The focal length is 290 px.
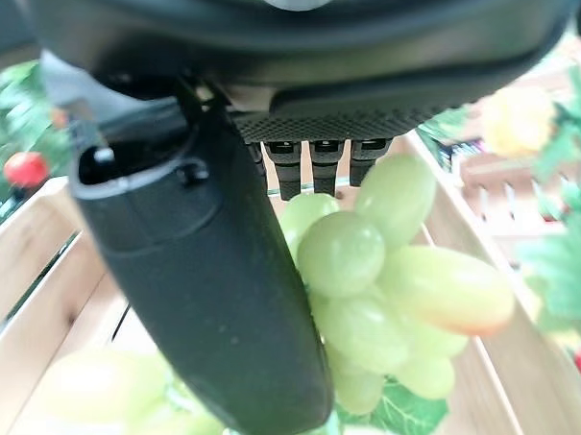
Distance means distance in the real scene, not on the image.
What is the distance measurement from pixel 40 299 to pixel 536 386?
425 millimetres

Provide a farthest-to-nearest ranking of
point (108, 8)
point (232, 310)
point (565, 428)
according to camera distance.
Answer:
point (565, 428)
point (232, 310)
point (108, 8)

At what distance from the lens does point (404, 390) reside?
9.9 cm

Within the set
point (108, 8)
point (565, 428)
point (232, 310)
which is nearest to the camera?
point (108, 8)

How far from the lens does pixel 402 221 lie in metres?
0.089

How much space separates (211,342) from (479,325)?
0.075 metres

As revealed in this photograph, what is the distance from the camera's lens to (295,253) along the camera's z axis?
97 millimetres

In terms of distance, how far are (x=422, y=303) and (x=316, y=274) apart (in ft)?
0.107

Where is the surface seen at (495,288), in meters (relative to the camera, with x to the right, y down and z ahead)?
(0.058, 0.020, 0.082)

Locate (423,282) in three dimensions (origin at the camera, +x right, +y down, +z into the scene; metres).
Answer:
(0.039, 0.019, 0.084)

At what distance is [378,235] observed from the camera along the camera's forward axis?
0.272 ft

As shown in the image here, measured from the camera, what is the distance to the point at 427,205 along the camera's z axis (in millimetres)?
95

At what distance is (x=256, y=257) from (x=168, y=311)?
22mm

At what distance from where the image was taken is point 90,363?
125 mm

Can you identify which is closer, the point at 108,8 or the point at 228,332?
the point at 108,8

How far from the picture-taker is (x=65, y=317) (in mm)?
336

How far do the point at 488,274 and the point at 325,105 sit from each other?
2.73 inches

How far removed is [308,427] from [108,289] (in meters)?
0.383

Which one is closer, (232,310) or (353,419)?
(232,310)

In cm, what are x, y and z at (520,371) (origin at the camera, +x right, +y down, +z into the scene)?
(9.9, 6.6, 12.3)

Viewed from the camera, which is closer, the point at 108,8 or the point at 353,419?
the point at 108,8

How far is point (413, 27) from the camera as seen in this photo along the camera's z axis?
44 millimetres

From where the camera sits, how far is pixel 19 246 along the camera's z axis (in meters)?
0.310
